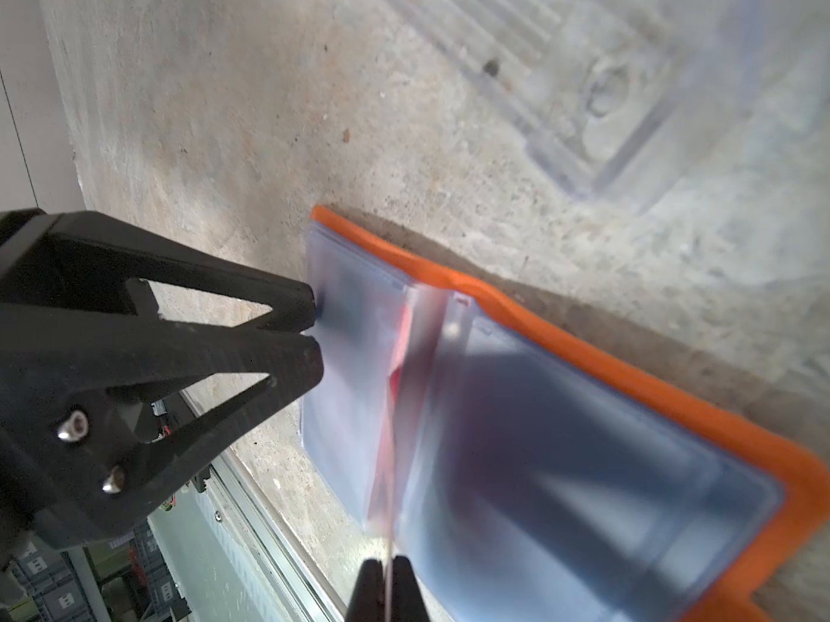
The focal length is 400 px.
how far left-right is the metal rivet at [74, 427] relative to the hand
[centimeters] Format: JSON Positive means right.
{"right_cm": -7.2}
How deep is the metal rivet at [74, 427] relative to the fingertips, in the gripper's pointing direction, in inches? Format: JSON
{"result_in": 0.7}
